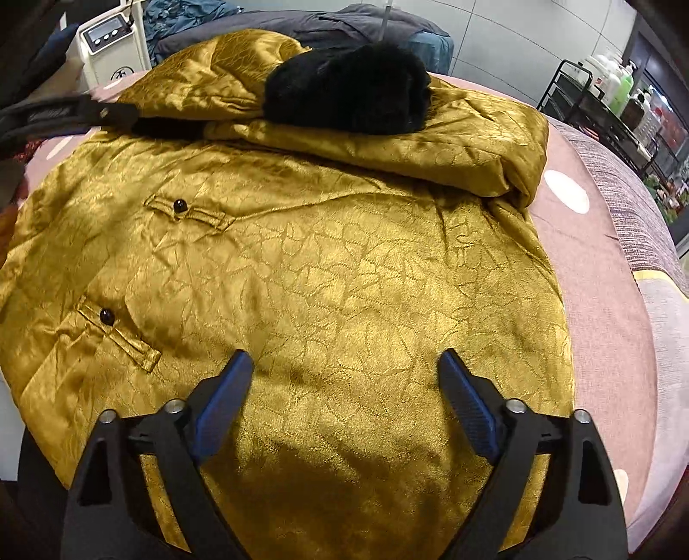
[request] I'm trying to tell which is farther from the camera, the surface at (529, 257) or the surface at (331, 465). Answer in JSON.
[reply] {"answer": "surface at (529, 257)"}
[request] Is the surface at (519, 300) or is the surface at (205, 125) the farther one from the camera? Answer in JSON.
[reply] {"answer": "surface at (205, 125)"}
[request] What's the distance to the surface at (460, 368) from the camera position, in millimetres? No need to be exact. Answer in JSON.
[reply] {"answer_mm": 95}
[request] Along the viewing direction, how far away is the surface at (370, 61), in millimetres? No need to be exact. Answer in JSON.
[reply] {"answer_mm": 124}
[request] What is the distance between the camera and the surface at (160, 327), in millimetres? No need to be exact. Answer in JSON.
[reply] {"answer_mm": 108}
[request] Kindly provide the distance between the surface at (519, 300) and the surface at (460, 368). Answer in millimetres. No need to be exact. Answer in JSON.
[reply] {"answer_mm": 62}
